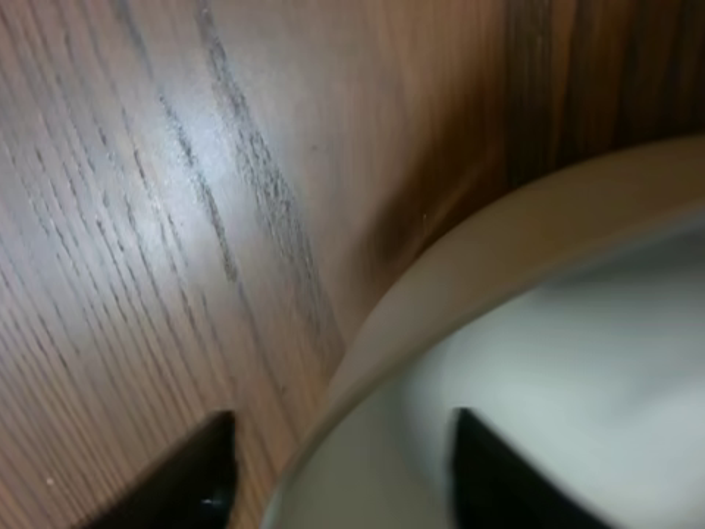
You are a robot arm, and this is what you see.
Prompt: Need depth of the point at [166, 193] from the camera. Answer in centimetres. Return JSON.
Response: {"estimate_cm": 12}

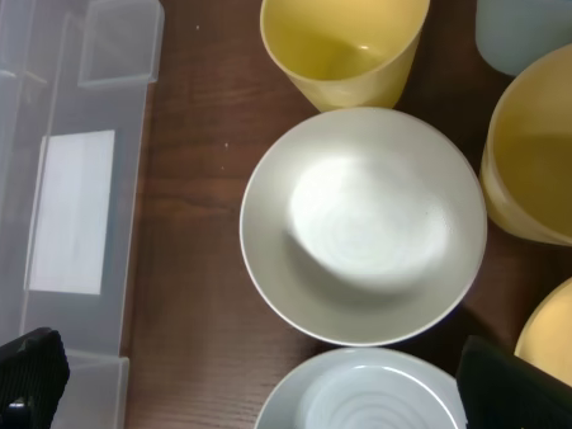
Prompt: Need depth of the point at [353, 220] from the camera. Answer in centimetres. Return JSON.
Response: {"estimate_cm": 25}

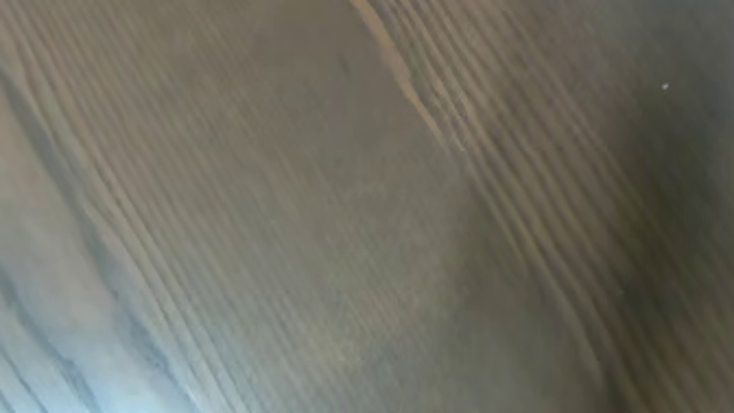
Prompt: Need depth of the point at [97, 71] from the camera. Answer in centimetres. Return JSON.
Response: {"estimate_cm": 40}

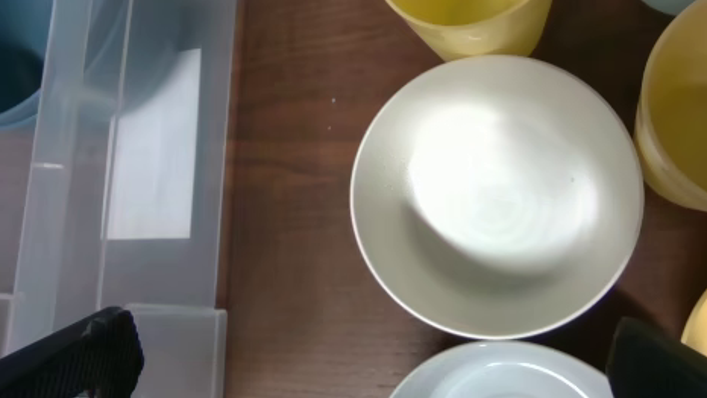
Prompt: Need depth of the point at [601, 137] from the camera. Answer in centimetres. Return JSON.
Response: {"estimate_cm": 20}

